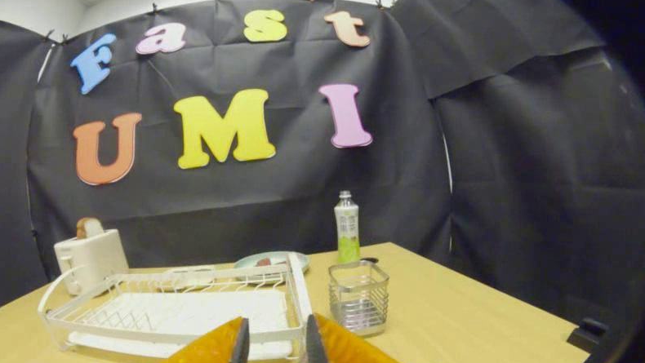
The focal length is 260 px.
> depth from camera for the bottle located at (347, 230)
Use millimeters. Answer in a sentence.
It's roughly 630 mm from the lens.
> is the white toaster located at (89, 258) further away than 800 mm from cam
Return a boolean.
False
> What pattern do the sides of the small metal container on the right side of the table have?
Its sides have an open grid pattern made of thin metal wires.
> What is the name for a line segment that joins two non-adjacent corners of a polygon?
It is called a diagonal.
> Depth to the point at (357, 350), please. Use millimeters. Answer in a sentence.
The camera is 91 mm from the point at (357, 350).
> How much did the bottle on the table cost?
The photo can't tell.
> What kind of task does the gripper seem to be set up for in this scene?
It seems to be set up for handling kitchen items on a tabletop, though no object is clearly being held yet.
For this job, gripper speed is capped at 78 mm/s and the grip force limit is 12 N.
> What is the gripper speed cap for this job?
78 mm/s
